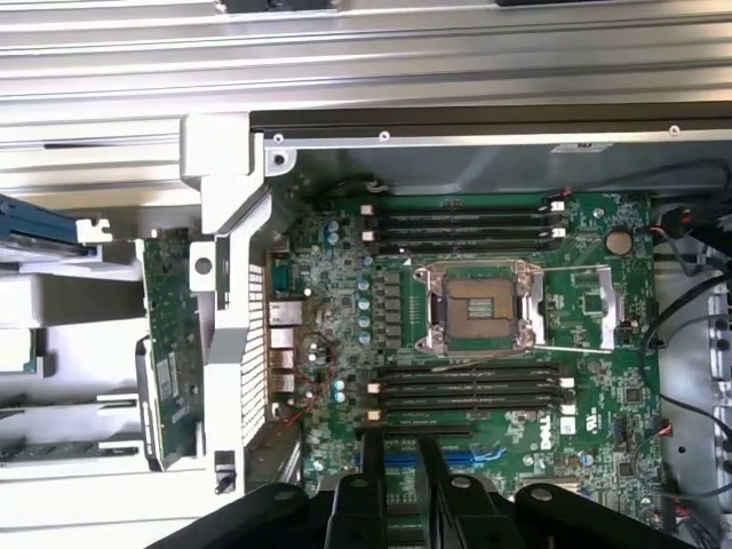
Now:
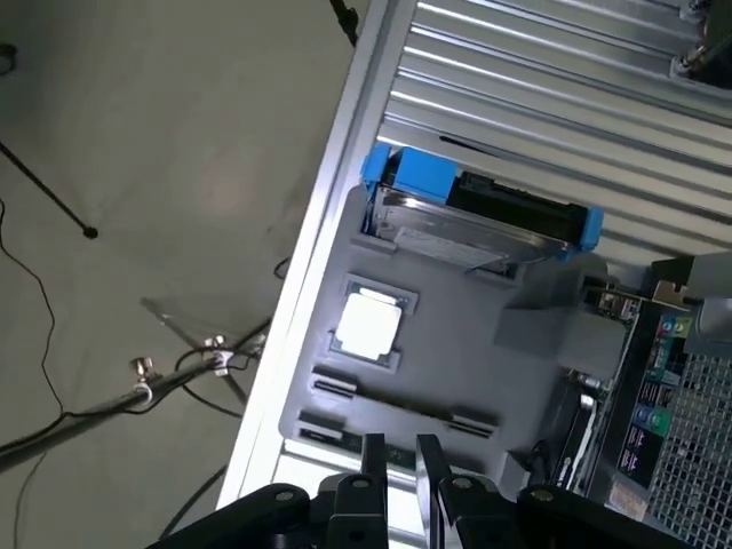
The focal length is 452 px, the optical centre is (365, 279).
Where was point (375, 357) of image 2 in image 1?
[21, 368]
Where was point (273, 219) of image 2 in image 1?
hidden
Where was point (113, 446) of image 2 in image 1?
hidden
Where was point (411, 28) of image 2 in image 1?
out of view
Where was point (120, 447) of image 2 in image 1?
hidden
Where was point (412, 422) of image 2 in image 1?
[83, 415]
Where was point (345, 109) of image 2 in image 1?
out of view
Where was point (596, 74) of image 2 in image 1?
[158, 40]
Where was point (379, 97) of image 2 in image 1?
out of view
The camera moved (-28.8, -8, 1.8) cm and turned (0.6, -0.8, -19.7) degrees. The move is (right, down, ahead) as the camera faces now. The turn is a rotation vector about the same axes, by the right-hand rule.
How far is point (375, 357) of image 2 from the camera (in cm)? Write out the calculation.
In image 1: (21, 368)
Lens distortion: small
Corrected for the turn = (21, 368) rotated by (-0.6, 0.8, 19.7) degrees = (20, 253)
Disparity in x = 20 - 375 = -355 px
Pixels from centre = 20 - 365 = -345 px
Depth = (focal length * move right - pixels from centre * move ahead) / disparity = (452 * (-28.8) - (-345) * 1.8) / (-355) = (-13017.6 - (-621)) / (-355) = -12396.6 / (-355) = 34.9 cm
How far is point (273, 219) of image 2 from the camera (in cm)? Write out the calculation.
In image 1: hidden, so can't triangulate
Depth by eye: about 123.5 cm
